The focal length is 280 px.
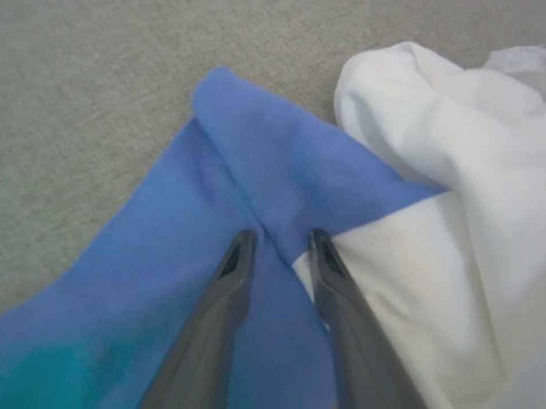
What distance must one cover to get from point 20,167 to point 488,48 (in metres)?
0.266

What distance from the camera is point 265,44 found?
13.9 centimetres

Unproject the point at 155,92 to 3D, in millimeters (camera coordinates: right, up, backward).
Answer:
(-49, 47, -119)

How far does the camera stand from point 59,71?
0.114 m

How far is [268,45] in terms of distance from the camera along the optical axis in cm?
13.9

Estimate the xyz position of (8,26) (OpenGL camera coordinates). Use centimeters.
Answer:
(-11.1, 7.5, -11.6)

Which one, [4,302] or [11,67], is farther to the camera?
[11,67]

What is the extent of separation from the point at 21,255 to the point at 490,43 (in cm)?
28.0

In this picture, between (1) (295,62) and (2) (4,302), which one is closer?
(2) (4,302)

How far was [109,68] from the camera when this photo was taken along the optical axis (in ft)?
0.389

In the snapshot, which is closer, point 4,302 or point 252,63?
point 4,302

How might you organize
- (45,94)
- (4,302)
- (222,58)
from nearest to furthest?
(4,302) → (45,94) → (222,58)

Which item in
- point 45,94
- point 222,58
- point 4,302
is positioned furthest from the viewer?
point 222,58

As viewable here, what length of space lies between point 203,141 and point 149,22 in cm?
7.0

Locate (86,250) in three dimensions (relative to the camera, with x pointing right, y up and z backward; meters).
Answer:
(-0.061, -0.015, -0.095)

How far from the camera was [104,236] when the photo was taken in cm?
9.5

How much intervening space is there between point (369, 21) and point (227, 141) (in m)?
0.128

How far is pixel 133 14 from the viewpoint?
0.130 meters

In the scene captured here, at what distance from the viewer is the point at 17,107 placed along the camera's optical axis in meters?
0.107

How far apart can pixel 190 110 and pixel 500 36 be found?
8.87 inches

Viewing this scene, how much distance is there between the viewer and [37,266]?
94 mm

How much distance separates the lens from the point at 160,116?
0.116m

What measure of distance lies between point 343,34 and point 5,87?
156 millimetres
